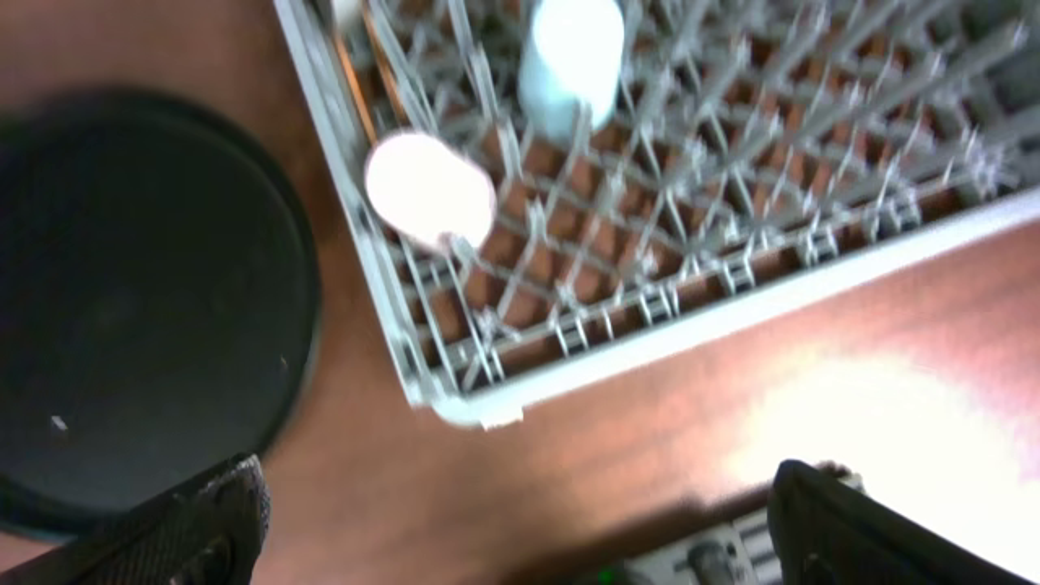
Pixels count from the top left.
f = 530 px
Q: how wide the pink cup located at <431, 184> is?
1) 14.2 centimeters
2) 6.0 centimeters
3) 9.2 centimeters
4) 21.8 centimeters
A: 2) 6.0 centimeters
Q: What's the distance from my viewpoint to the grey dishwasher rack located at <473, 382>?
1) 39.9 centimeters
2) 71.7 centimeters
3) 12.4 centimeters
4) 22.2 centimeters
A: 1) 39.9 centimeters
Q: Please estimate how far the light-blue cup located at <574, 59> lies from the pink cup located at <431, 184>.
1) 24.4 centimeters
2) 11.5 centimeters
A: 2) 11.5 centimeters
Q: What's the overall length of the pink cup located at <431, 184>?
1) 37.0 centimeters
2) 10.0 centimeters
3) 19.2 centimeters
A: 2) 10.0 centimeters
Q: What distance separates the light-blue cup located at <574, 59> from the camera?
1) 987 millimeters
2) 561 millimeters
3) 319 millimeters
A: 3) 319 millimeters
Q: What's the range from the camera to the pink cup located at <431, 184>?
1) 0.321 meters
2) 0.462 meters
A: 1) 0.321 meters
